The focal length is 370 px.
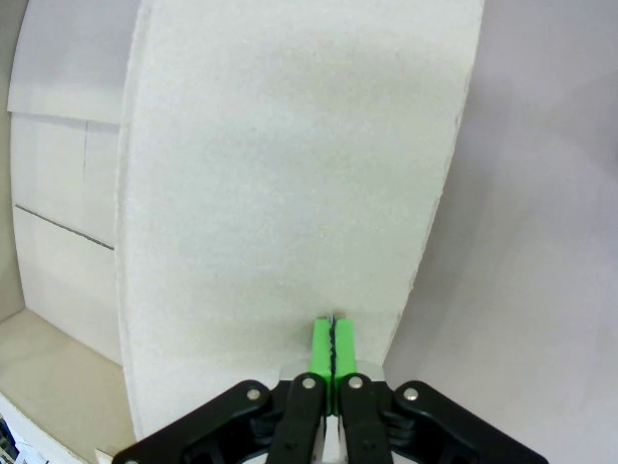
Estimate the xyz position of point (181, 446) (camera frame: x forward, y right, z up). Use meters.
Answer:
(0.075, -0.032, -0.053)

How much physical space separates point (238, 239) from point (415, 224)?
0.210 feet

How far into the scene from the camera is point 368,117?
11.3 cm

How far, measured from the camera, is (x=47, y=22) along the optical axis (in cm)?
21.1

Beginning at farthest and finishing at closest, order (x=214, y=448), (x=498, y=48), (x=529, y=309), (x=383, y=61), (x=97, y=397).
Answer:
(x=97, y=397) > (x=529, y=309) > (x=498, y=48) > (x=383, y=61) > (x=214, y=448)

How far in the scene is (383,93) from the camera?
110 mm

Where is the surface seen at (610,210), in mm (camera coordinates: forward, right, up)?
(165, 185, 15)

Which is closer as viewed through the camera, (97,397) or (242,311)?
(242,311)

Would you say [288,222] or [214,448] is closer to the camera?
[214,448]

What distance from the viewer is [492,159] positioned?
0.18m

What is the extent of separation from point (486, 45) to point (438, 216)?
0.10 metres

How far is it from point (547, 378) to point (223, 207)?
0.25 metres

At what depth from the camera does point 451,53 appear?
0.348ft

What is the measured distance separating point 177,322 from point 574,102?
0.23 m

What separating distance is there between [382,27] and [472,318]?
0.581 ft

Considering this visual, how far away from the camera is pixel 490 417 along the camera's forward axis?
222mm

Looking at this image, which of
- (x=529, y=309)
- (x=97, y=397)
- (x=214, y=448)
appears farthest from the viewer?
(x=97, y=397)

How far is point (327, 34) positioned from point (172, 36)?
0.05 metres

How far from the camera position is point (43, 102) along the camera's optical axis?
0.23 m

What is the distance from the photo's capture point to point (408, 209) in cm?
12.6

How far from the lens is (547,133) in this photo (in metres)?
0.17

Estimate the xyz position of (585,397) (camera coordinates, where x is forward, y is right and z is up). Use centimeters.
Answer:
(20.0, 21.7, -12.9)

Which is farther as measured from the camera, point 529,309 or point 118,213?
point 529,309
